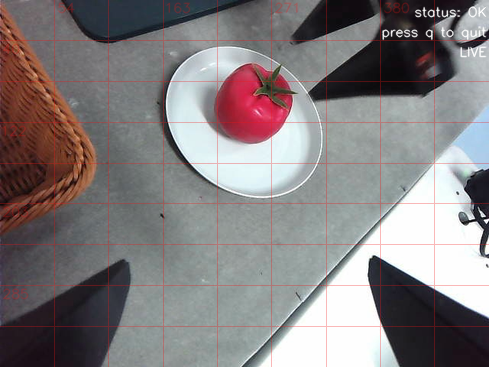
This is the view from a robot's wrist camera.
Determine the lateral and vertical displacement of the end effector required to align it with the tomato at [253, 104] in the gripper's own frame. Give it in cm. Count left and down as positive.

[-0.2, -2.5]

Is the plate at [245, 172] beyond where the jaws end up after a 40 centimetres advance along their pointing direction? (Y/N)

N.

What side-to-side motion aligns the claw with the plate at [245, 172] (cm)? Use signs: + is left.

+0.6

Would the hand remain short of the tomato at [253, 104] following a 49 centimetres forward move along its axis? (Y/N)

N.

